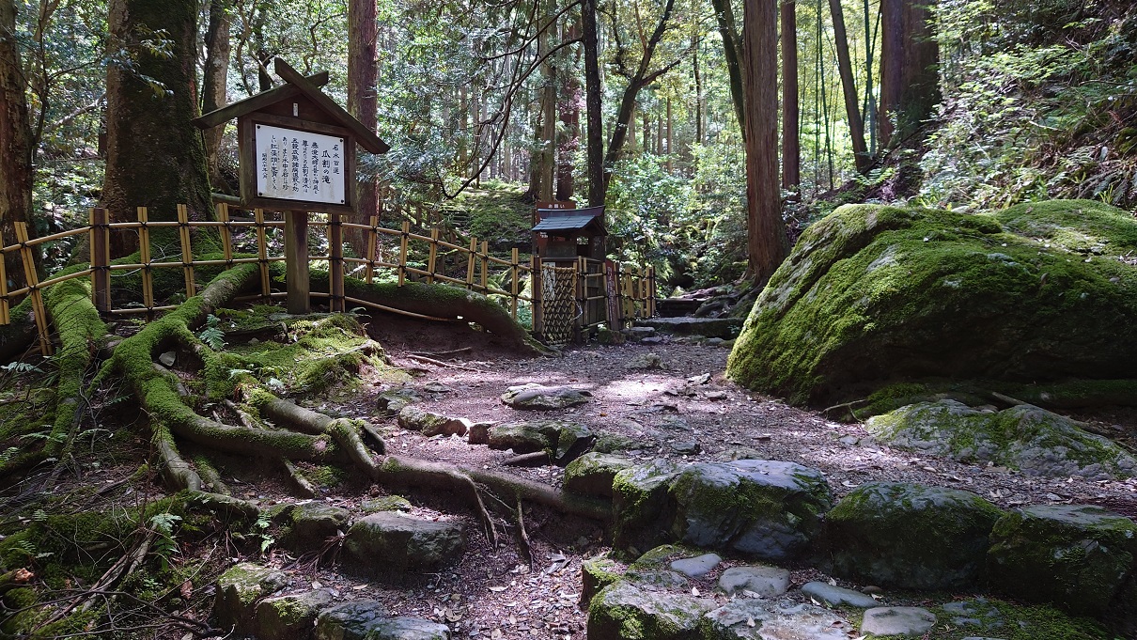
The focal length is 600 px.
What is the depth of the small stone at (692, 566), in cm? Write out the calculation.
Edges: (671, 569), (721, 558)
Actual span ≈ 24.3 cm
Span in the image = √((721 − 671)² + (569 − 558)²) = 51 px
Distance = focal length × actual span / span in the image = 600 × 24.3 / 51 = 285.9 cm
